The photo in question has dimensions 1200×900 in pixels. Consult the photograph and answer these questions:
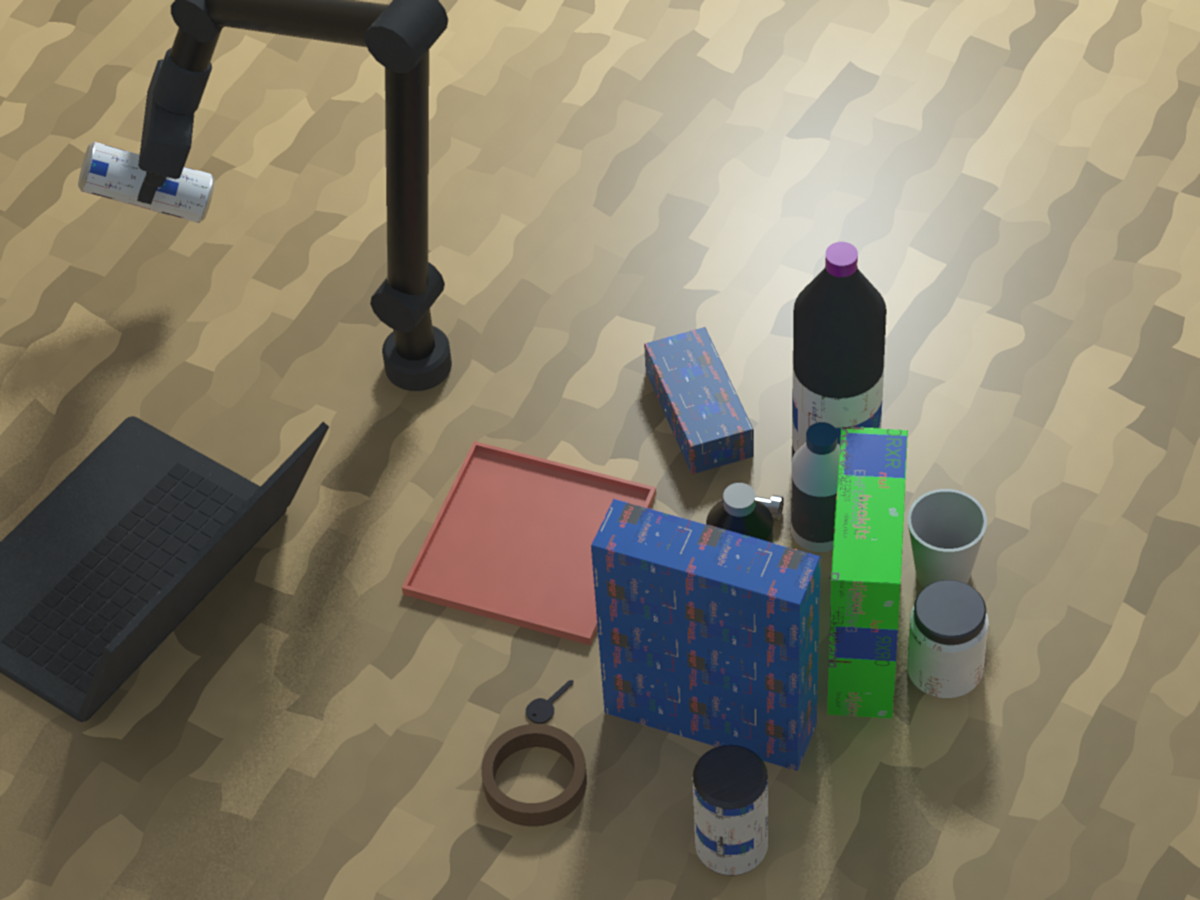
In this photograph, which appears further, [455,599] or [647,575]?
[455,599]

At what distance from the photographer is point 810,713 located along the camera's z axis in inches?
101.66

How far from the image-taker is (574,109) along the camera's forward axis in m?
3.160

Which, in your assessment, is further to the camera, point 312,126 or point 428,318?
point 312,126

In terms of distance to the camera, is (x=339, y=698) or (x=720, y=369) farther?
(x=720, y=369)

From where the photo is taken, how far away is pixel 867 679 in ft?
8.476

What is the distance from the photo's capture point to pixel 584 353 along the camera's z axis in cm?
293.2

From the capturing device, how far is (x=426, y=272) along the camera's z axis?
2.802 m

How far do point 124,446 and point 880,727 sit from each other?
32.62 inches

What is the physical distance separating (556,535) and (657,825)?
34.7cm

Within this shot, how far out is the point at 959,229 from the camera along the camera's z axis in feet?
9.901

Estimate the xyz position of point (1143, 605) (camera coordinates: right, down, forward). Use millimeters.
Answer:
(522, 149, 2698)

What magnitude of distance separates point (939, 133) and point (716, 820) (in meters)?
0.976

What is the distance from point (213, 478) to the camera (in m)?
2.835

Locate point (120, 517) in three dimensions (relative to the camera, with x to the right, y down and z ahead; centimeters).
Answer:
(-48.0, 6.8, 280.9)

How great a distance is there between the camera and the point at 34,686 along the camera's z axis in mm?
2684

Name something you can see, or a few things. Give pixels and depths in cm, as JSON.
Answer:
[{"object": "can", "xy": [128, 179], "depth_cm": 290.4}, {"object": "bottle", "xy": [815, 488], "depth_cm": 267.9}]

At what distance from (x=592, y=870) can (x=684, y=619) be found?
25.4cm
